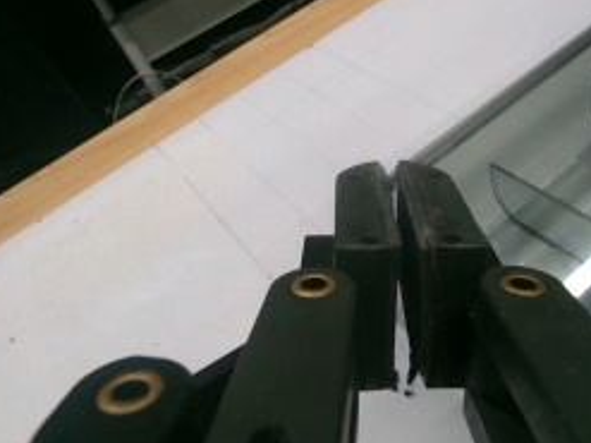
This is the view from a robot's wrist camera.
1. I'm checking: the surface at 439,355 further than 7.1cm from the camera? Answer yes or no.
Yes.
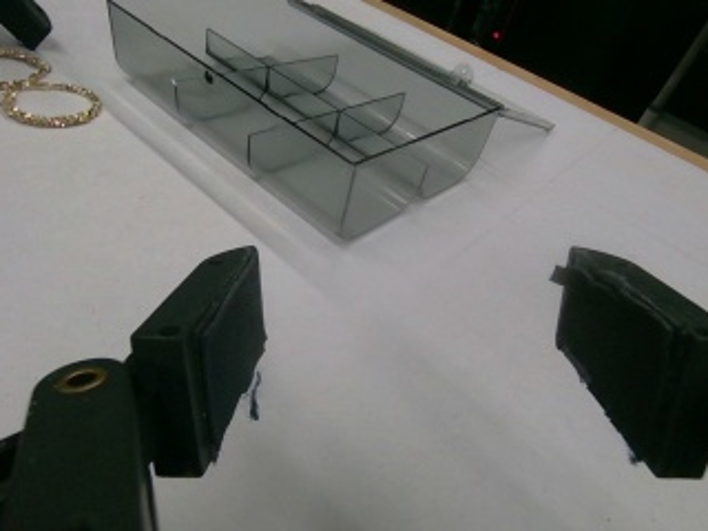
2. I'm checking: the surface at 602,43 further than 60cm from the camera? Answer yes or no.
Yes.
